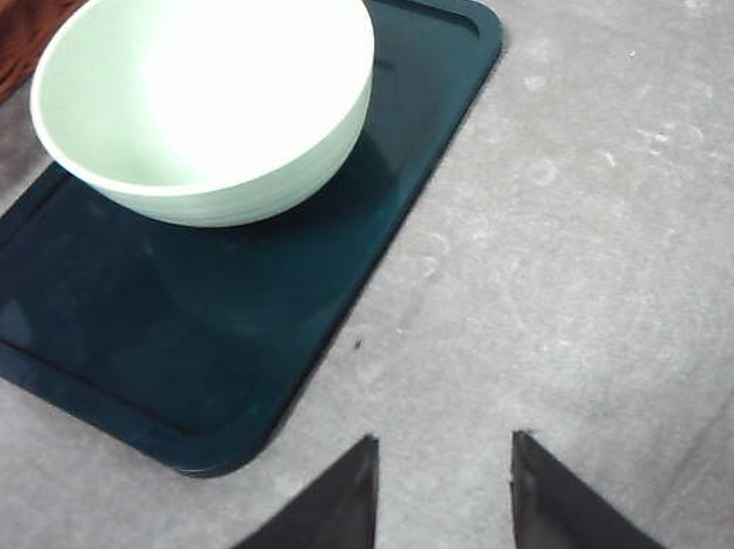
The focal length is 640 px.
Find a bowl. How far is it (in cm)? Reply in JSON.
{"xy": [201, 91], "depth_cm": 29.6}
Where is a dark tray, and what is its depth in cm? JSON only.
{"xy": [177, 337], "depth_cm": 26.0}
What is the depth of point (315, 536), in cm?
8.5
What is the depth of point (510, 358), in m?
0.255
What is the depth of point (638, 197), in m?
0.288
